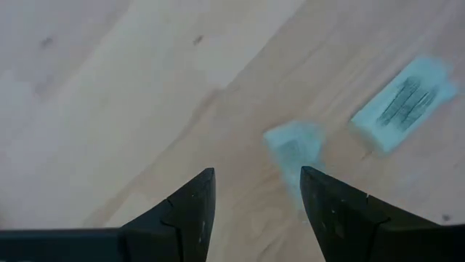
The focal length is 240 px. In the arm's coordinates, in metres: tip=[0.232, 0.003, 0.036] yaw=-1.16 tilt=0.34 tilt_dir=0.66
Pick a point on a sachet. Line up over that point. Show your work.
Sachet: pixel (292, 148)
Where the gripper would land: (256, 160)
Error right in the picture: about 0.023 m
Error up in the picture: about 0.008 m
Picture right, in the arm's axes = (cos(yaw), sin(yaw)) = (cos(-1.16), sin(-1.16)) = (0.399, -0.917)
Picture up, in the arm's axes = (-sin(yaw), cos(yaw)) = (0.917, 0.399)
Move = error right * picture right + error up * picture up = 0.023 * (0.399, -0.917) + 0.008 * (0.917, 0.399) = (0.017, -0.018) m
Target = tip + move = (0.232, 0.003) + (0.017, -0.018) = (0.249, -0.015) m
Length of the move = sqrt(0.017^2 + (-0.018)^2) = 0.025 m
Lined up already (within 0.02 m)? 0.025 >= 0.02, so no
